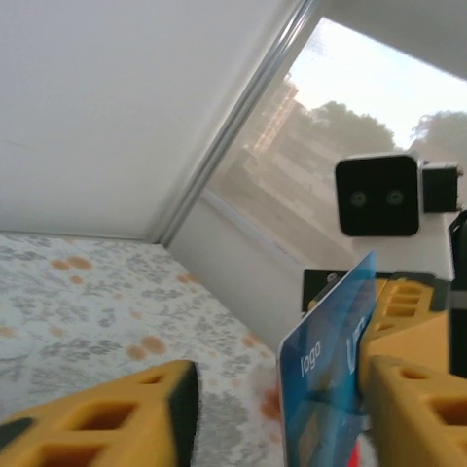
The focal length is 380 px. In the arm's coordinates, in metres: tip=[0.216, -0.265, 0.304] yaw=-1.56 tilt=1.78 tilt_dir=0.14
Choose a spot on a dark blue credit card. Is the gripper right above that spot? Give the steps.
Dark blue credit card: pixel (324, 375)
Going straight down, the gripper lands at: (281, 376)
Gap right in the picture ~ 0.010 m
Gap up in the picture ~ 0.004 m
Picture right, in the arm's axes = (cos(yaw), sin(yaw)) = (cos(-1.56), sin(-1.56)) = (0.011, -1.000)
Picture up, in the arm's axes = (-sin(yaw), cos(yaw)) = (1.000, 0.011)
Move = gap right * picture right + gap up * picture up = 0.010 * (0.011, -1.000) + 0.004 * (1.000, 0.011) = (0.004, -0.010) m
Goal = tip + move = (0.216, -0.265) + (0.004, -0.010) = (0.220, -0.275) m
Distance to move = sqrt(0.004**2 + (-0.010)**2) = 0.011 m
Lined up (within 0.02 m)? 0.011 < 0.02, so yes
